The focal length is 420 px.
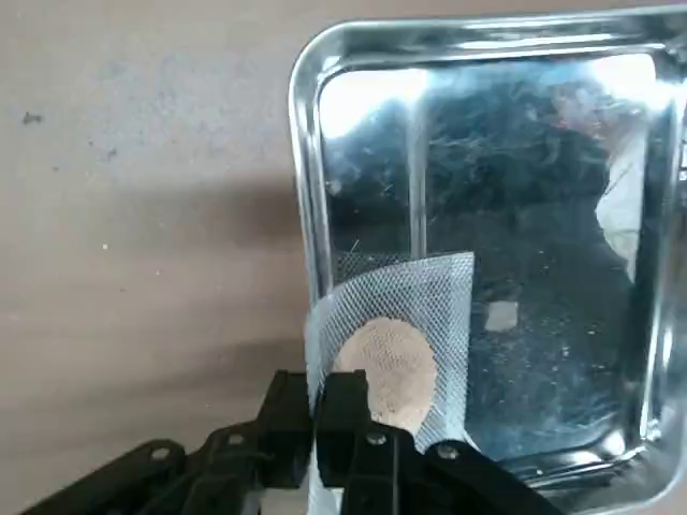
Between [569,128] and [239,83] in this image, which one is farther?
[569,128]

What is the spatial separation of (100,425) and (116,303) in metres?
0.07

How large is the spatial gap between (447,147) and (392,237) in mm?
49

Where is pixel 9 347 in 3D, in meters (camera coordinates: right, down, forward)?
(-0.154, 0.039, 0.187)

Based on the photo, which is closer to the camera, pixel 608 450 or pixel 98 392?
pixel 98 392

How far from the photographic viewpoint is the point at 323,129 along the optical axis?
183 mm

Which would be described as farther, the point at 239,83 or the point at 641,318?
the point at 641,318

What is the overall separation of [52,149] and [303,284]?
0.395 ft

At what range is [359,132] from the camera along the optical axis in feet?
0.61

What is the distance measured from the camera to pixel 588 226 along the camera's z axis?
215 mm

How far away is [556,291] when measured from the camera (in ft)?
0.73

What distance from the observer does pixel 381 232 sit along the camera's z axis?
19.9 centimetres

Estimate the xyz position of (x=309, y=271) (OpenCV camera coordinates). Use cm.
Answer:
(-1.8, 0.5, 19.8)

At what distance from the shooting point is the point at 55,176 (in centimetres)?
17.3

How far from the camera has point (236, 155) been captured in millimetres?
182

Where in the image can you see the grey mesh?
[403, 322]

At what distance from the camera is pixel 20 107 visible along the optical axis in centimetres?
16.5

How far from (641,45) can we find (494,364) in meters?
0.17
